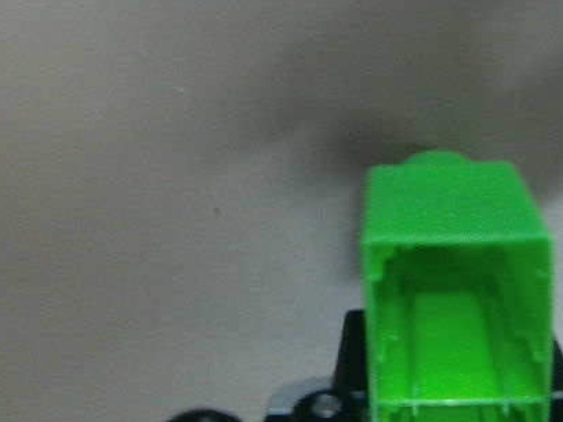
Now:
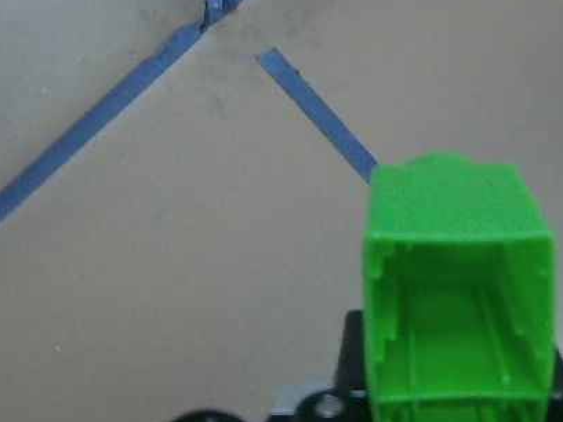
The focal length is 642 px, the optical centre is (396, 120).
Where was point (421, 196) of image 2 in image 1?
moved
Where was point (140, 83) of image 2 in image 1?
out of view
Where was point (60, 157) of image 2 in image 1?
out of view
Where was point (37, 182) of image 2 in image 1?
out of view
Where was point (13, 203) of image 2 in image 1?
out of view
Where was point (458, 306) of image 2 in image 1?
moved
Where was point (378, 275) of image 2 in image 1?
moved
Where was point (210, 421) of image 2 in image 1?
on the gripper
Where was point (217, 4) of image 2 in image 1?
out of view
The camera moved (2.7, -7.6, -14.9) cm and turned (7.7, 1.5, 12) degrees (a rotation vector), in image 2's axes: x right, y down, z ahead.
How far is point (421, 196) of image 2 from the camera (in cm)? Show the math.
In image 1: it moved, so can't triangulate
Depth ≈ 14.7 cm
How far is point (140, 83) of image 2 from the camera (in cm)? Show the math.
In image 1: out of view, so can't triangulate
Depth ≈ 29.1 cm
